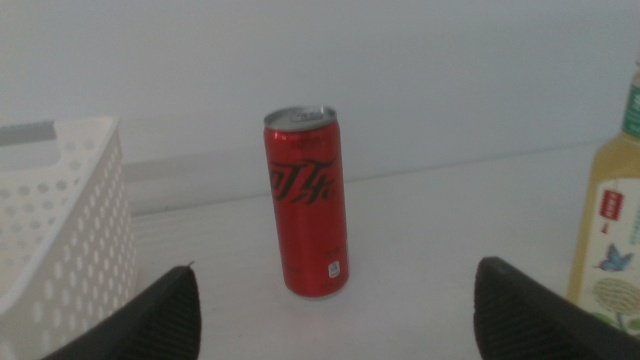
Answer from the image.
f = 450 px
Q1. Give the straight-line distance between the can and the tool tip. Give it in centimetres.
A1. 19.7 cm

